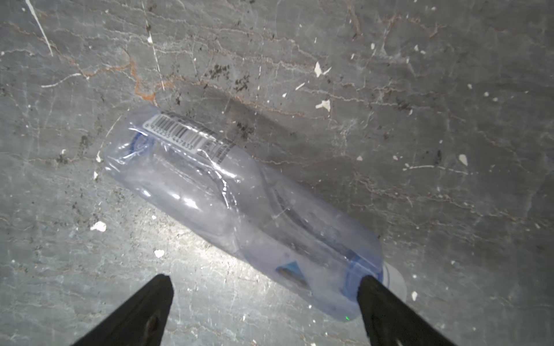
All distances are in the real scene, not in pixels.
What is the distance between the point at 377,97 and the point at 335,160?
54mm

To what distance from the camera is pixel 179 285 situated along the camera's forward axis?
6.17 inches

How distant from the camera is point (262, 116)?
0.15m

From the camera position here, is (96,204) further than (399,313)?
Yes

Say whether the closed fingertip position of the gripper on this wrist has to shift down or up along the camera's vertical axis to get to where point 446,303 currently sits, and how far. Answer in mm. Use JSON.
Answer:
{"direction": "down", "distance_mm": 46}

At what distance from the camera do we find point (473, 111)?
14.3cm

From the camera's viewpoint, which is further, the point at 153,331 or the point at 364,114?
the point at 364,114

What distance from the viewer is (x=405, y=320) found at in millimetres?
65

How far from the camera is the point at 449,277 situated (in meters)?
0.15

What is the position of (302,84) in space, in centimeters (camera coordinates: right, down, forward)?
(2.7, -6.2, 14.4)

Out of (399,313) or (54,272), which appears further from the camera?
(54,272)

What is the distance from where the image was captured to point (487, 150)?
14.5 centimetres

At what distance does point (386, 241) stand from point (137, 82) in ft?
0.73

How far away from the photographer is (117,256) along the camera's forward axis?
15.6 cm

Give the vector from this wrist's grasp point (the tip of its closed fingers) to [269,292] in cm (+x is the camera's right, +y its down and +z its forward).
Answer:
(0.5, 4.0, 6.1)

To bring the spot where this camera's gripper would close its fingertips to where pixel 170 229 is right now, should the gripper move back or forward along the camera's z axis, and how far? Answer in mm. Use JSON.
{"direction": "forward", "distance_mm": 59}

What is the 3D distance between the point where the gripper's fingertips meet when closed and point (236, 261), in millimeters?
66

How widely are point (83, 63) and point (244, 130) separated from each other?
131 mm

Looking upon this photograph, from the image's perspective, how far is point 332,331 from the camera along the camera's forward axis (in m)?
0.16

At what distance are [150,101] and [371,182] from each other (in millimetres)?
178

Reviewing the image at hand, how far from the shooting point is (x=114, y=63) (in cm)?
14.7

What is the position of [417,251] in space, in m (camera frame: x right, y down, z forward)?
(0.119, 0.057, 0.151)

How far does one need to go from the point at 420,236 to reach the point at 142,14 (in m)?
0.26

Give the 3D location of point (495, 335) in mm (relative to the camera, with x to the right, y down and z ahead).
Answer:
(183, 120, 154)

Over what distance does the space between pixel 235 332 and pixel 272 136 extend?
0.15 meters
